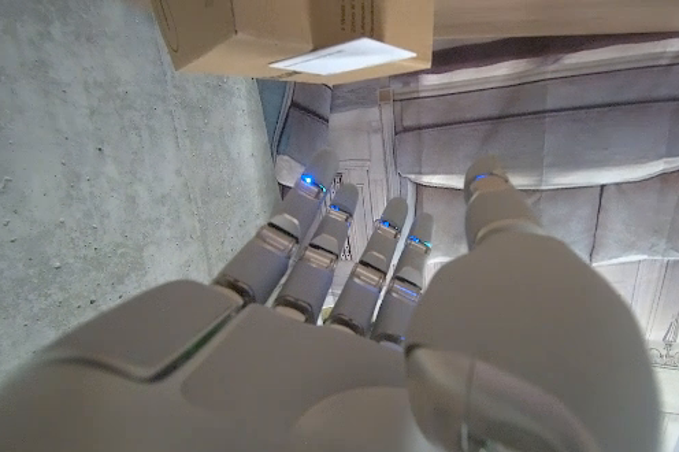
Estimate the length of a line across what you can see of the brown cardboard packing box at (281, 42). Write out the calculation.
Real span ≈ 20.3 cm
Edges: (164, 42), (433, 42)
Span in pixels = 433 - 164 = 269 px
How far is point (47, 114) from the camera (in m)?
0.31
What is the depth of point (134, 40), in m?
0.39
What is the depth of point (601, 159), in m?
0.53
